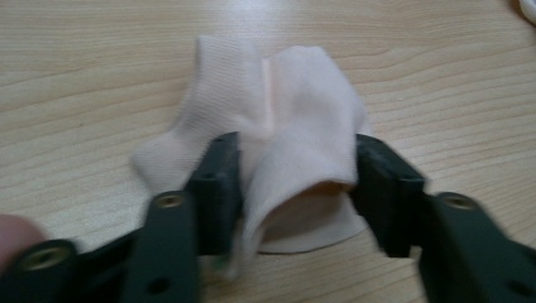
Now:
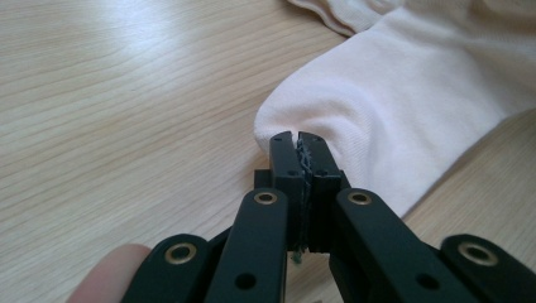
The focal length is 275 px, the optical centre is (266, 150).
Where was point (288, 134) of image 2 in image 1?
on the gripper
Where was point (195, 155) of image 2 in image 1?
[470, 190]
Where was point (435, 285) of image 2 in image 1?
on the gripper
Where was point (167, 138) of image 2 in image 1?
[441, 161]
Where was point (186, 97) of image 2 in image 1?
[453, 122]
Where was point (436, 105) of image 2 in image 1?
out of view
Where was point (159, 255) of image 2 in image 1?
on the gripper
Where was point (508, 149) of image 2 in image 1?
out of view
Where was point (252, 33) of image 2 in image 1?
[509, 65]
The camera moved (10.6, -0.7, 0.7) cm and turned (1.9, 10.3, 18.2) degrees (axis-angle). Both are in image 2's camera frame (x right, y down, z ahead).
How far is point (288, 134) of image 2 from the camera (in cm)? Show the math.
In image 1: it moves with the camera, so can't triangulate
Depth by eye ≈ 10.3 cm
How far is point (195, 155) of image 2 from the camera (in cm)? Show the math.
In image 1: (470, 190)
Lens distortion: small
Corrected for the turn = (470, 190) rotated by (-1.9, -10.3, -18.2) degrees = (406, 143)
Shift in x = 406 - 195 = 211 px
Pixels from centre = 406 - 266 = 140 px
Depth = (focal length × move right - pixels from centre × move ahead) / shift = (275 × 10.6 - 140 × 0.7) / 211 = (2915 - 98) / 211 = 2817 / 211 = 13.4 cm
